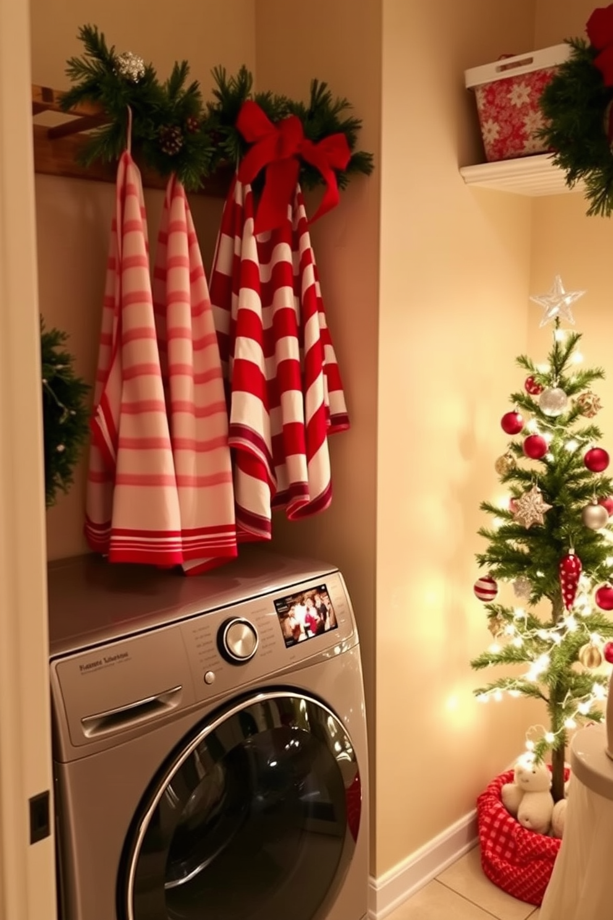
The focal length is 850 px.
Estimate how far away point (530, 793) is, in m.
2.148
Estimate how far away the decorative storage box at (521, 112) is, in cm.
190.8
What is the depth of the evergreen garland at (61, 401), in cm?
128.2
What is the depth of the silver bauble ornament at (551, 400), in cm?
194.4
